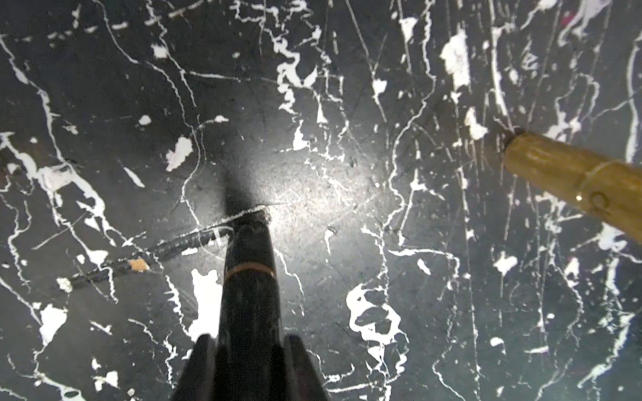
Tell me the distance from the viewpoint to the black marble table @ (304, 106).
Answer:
12.7 centimeters
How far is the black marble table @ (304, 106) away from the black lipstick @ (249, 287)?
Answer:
6.5 centimeters
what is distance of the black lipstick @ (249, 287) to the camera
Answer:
11.3 centimeters
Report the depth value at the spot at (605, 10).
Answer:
14.4 centimeters
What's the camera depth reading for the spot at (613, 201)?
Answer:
12.6 centimeters
